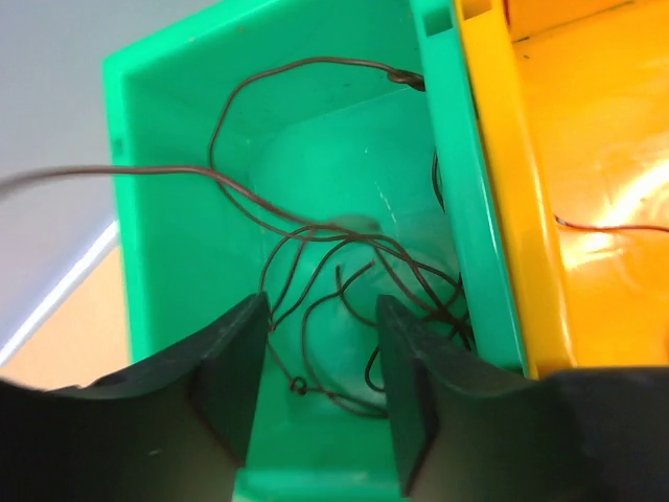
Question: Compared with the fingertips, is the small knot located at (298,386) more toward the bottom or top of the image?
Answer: bottom

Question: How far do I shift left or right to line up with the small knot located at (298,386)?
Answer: left 1.2 cm

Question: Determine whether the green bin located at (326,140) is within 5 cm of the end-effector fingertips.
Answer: no

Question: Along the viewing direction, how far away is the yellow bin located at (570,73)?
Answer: approx. 15.1 cm

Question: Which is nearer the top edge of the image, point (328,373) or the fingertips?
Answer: the fingertips

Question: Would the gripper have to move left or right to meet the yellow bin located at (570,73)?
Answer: right

